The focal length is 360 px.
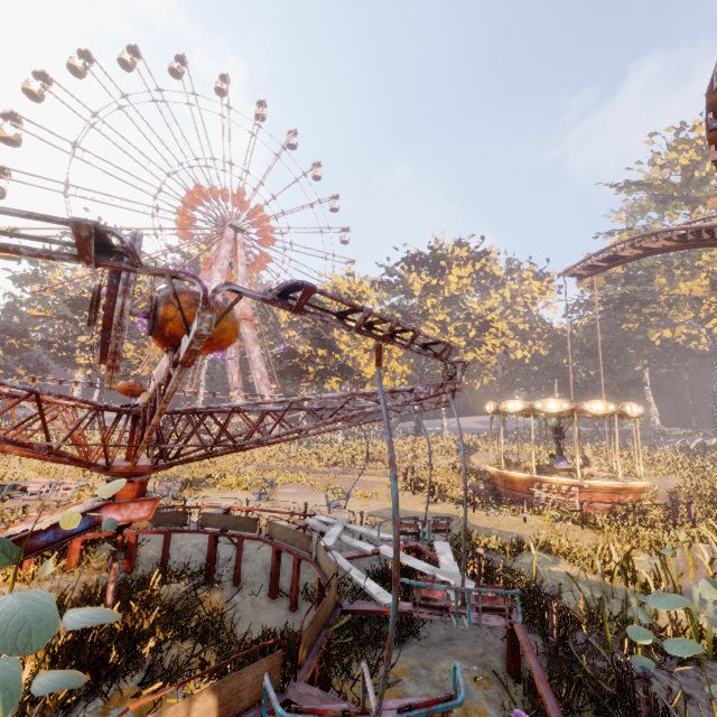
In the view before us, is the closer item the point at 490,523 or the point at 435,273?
the point at 490,523

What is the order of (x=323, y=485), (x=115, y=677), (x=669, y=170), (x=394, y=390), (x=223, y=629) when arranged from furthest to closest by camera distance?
(x=669, y=170) → (x=323, y=485) → (x=223, y=629) → (x=115, y=677) → (x=394, y=390)

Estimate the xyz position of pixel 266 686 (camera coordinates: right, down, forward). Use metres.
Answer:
(-0.61, 2.15, 2.36)

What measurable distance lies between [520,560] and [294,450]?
28.9m

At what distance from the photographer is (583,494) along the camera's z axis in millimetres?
16875

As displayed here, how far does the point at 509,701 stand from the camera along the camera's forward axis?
4.44 metres

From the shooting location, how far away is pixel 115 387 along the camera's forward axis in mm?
2121

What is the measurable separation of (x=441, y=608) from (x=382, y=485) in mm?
17820

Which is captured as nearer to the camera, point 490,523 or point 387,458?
point 490,523

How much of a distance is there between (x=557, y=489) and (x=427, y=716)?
18.2 m

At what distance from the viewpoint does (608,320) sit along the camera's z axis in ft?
212

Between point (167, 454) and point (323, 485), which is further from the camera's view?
point (323, 485)

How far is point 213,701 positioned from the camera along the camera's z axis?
9.87 ft

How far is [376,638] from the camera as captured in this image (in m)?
6.28

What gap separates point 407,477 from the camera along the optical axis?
21953mm

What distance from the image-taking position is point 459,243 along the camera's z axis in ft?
168

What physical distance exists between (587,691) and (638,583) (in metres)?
4.01

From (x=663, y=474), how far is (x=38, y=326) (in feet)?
310

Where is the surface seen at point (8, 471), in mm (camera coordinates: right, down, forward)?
(-20370, 6551, 20859)

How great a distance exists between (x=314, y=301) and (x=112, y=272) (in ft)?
116

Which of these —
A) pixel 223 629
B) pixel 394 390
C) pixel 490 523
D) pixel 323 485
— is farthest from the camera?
pixel 323 485

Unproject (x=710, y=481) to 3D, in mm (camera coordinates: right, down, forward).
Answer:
(20209, 7036, 20562)

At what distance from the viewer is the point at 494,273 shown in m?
67.4
